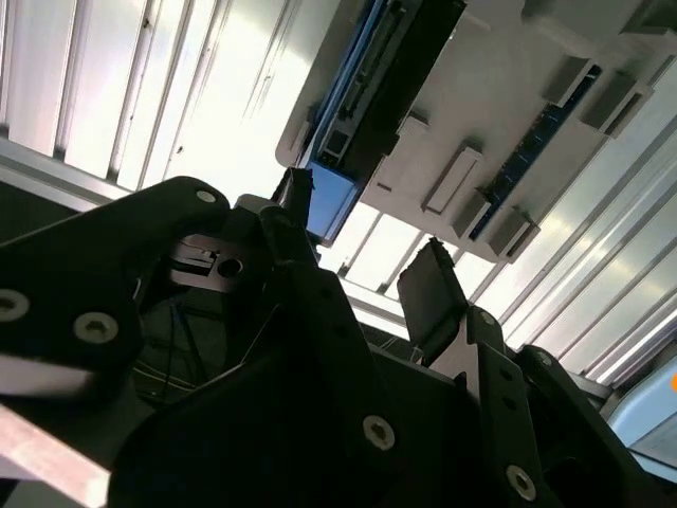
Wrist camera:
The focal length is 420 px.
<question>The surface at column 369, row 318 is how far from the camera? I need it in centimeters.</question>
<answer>Roughly 39.0 centimeters.</answer>
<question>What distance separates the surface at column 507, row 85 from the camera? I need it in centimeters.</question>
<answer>Maybe 28.1 centimeters.</answer>
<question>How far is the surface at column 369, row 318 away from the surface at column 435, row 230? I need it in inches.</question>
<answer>Around 4.2 inches.</answer>
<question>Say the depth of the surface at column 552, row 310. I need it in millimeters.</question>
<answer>Around 387 millimeters.</answer>
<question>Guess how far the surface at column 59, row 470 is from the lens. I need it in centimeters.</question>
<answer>Roughly 5.6 centimeters from the viewpoint.</answer>
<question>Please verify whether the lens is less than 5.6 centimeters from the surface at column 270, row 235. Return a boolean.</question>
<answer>false</answer>
